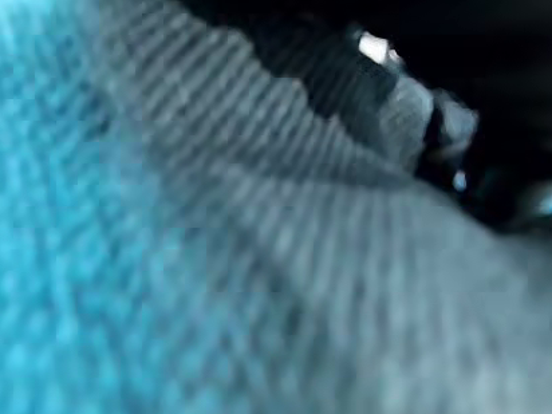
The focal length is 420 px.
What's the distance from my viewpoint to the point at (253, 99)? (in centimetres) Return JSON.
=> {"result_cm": 8.2}
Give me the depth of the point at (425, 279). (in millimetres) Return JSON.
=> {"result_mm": 65}
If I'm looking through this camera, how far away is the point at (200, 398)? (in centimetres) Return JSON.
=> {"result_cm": 5.3}
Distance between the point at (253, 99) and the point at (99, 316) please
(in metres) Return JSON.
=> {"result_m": 0.046}
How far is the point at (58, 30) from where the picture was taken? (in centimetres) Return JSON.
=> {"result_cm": 7.9}
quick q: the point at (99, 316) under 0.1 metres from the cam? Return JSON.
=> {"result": true}
